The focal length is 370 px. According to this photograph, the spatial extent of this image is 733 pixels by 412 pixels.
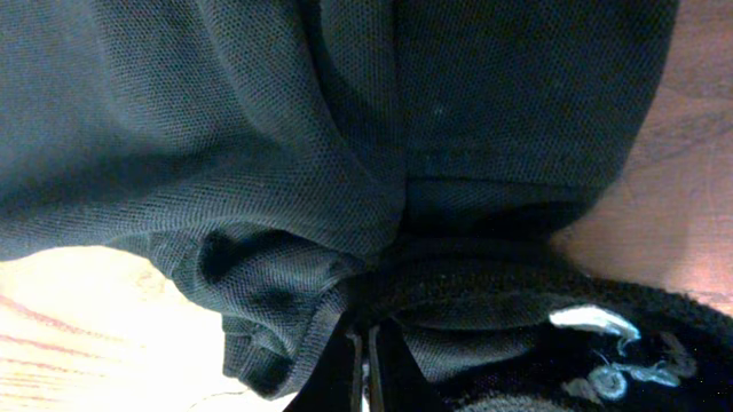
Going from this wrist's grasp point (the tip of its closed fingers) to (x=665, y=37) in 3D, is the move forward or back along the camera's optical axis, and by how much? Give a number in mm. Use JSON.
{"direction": "back", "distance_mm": 18}

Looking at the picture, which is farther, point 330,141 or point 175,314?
point 175,314

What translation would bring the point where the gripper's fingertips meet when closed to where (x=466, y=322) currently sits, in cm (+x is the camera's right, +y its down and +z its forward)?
(2.9, -0.3, 0.7)

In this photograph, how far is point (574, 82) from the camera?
0.082 metres

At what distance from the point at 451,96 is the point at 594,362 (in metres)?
0.084

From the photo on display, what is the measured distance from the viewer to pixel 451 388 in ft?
0.365

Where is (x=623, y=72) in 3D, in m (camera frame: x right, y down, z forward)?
(0.056, -0.028, 0.079)

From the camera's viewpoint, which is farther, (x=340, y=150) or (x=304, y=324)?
(x=304, y=324)

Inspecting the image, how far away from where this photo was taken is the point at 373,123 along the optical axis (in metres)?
0.094

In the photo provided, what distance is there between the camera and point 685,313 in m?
0.090

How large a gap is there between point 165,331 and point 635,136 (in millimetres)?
173

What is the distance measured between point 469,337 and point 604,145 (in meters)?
0.061

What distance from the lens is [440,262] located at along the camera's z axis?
0.101 m

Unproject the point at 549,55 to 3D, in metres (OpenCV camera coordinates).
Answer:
(0.041, -0.033, 0.082)

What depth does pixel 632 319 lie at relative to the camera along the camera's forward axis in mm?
95

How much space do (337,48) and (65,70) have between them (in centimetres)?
9.2

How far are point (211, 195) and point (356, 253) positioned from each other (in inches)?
1.62

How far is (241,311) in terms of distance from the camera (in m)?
0.112

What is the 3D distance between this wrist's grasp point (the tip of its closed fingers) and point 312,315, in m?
0.022

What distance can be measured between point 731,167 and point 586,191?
0.104 feet

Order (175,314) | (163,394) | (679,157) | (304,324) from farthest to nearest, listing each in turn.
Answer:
1. (163,394)
2. (175,314)
3. (304,324)
4. (679,157)

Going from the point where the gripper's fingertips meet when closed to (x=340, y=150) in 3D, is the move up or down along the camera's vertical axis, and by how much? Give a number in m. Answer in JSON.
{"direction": "up", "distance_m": 0.048}

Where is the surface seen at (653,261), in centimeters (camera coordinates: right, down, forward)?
(7.7, 1.5, 9.7)

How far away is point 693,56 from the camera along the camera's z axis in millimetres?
80

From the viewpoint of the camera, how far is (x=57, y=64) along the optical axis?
0.380ft

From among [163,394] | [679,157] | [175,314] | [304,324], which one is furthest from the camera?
[163,394]

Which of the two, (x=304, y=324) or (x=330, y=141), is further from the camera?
(x=304, y=324)
